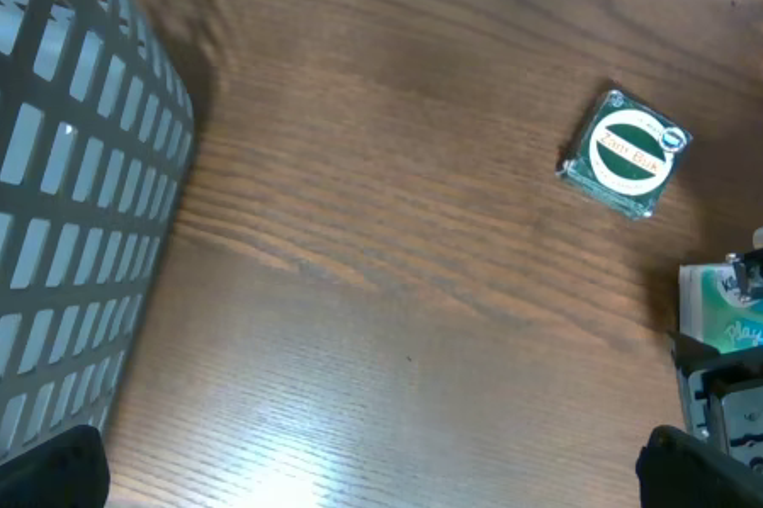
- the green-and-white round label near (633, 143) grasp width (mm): 55
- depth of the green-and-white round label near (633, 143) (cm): 36
